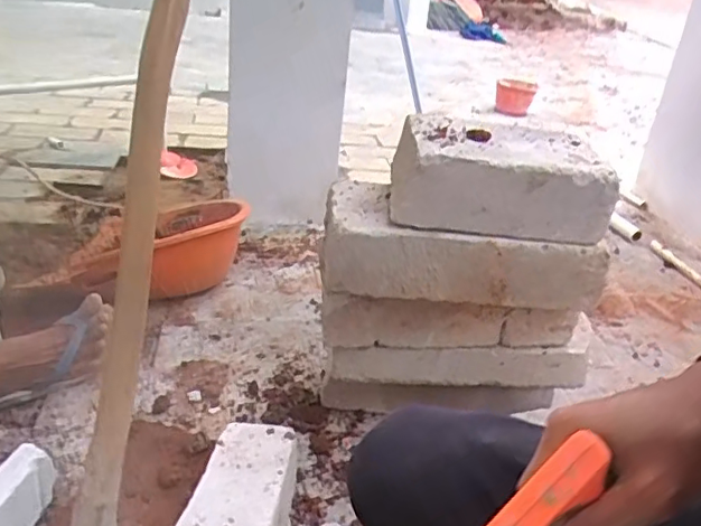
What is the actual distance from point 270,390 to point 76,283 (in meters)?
0.443

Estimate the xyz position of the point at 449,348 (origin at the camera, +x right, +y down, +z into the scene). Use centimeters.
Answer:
(15.0, 12.9, 97.7)

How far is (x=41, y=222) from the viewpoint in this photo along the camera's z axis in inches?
66.58

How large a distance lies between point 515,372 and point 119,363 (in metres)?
0.611

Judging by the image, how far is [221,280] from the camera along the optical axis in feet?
4.804

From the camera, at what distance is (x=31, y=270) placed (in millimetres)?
1636

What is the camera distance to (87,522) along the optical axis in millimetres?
717

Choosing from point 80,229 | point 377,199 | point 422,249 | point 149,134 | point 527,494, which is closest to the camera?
point 527,494

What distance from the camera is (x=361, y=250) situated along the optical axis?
2.761 feet

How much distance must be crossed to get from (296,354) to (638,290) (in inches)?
43.07

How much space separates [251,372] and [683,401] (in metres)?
0.897

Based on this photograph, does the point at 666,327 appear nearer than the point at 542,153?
No

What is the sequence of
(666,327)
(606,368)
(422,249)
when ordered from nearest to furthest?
(422,249) < (606,368) < (666,327)

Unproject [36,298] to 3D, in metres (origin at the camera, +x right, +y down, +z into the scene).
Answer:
(-0.676, 0.076, 1.391)

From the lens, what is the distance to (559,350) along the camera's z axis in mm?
1023

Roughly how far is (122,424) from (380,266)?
0.369 meters

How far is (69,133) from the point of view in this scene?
2614mm

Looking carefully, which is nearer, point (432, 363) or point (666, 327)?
point (432, 363)

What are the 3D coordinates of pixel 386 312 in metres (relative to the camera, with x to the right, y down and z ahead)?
(0.051, 0.070, 0.905)

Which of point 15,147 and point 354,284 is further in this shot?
point 15,147

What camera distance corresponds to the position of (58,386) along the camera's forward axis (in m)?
1.090

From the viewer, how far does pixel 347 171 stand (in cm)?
231.8

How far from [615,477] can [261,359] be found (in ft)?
3.020
